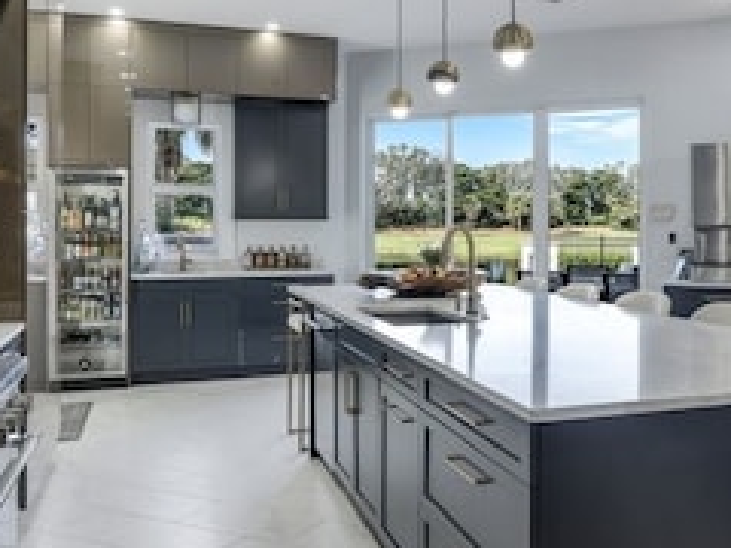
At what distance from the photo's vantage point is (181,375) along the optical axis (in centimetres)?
688

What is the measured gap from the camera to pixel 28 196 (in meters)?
3.69

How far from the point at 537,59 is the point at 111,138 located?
3.59m

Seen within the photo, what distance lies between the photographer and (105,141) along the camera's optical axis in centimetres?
662

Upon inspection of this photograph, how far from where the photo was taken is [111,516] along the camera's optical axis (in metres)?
3.83

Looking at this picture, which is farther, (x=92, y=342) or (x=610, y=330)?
(x=92, y=342)

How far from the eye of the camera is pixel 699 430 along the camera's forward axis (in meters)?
1.92

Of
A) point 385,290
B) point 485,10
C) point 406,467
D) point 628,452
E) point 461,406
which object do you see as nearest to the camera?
point 628,452

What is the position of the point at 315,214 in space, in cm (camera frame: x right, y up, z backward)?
(-40, 55, -742)

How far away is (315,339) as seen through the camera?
437cm

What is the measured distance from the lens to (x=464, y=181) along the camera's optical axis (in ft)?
24.7

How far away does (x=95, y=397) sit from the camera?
6442 mm

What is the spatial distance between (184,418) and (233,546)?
7.57 ft

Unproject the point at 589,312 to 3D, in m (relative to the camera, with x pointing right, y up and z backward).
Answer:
(1.04, -0.17, -3.70)

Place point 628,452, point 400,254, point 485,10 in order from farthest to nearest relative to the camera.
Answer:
point 400,254 > point 485,10 > point 628,452

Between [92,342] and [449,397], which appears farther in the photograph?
[92,342]

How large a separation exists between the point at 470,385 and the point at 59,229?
17.1 ft

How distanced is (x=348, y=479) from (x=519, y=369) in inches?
67.2

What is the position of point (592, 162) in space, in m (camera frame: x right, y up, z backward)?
(2.02, 0.99, -7.02)

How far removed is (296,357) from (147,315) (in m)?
2.17

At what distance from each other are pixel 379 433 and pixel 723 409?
1.51 metres

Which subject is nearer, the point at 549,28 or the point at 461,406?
the point at 461,406

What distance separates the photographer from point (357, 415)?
352cm
